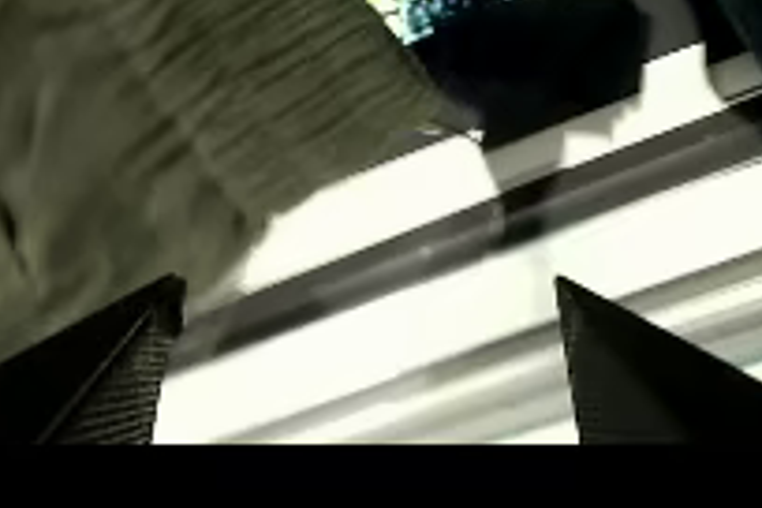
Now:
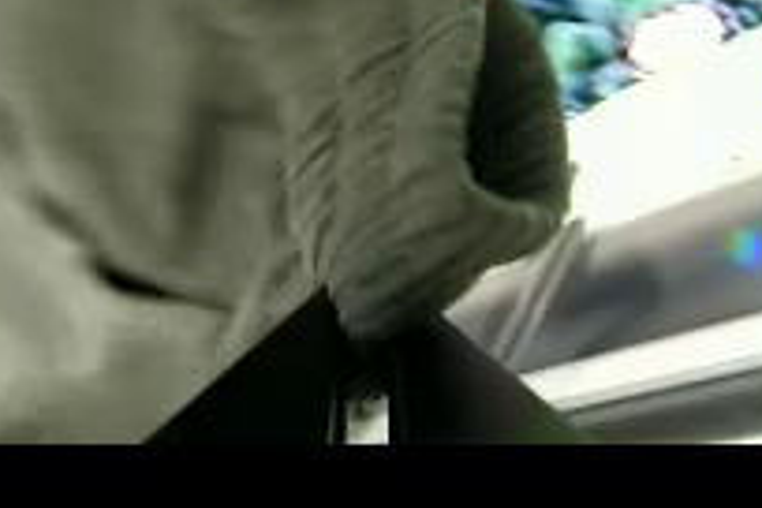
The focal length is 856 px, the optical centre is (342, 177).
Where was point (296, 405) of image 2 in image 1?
on the gripper
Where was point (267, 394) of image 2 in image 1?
on the gripper
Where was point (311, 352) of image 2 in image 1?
on the gripper
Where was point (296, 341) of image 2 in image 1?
on the gripper
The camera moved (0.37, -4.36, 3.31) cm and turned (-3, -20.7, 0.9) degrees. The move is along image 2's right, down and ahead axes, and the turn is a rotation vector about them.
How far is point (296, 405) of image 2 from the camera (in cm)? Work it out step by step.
In image 1: it moves with the camera, so can't triangulate
Depth ≈ 11.1 cm
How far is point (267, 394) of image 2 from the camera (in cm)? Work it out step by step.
In image 1: it moves with the camera, so can't triangulate
Depth ≈ 11.4 cm
